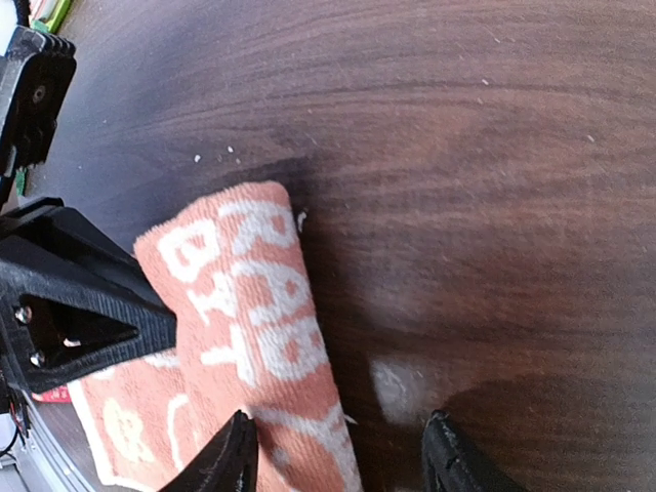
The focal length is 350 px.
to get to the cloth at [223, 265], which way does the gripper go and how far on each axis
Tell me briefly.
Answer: It's 3.3 centimeters left, 4.3 centimeters up and 2.3 centimeters forward.
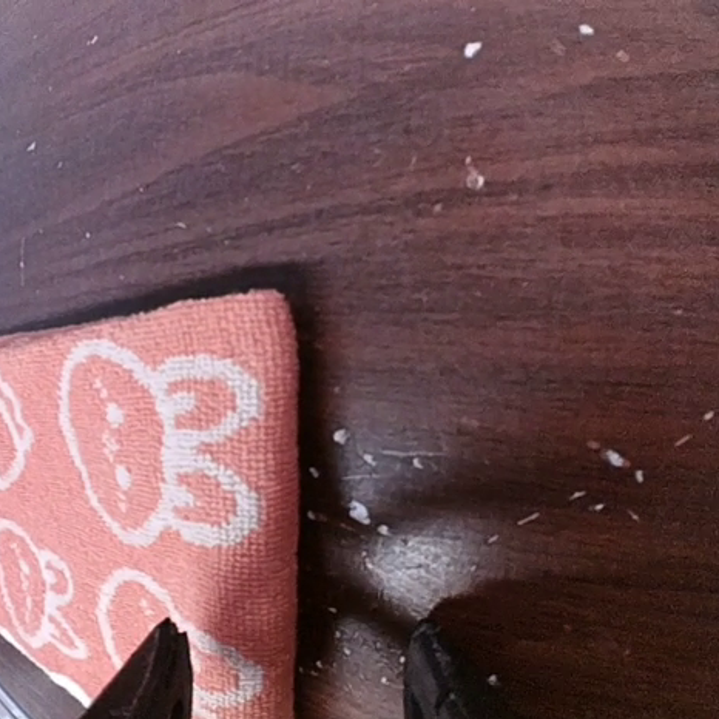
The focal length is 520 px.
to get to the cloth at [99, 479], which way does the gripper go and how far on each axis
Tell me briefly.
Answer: It's 4.9 centimeters left, 1.1 centimeters up and 4.0 centimeters forward.
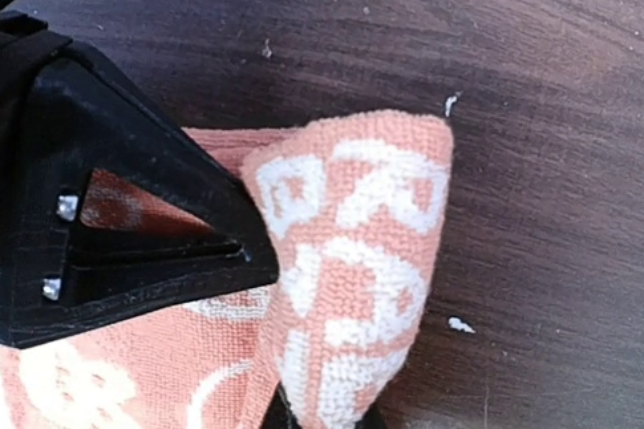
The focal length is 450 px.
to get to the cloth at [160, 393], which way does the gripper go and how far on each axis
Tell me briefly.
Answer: It's 5.2 centimeters left, 3.4 centimeters down and 2.3 centimeters forward.
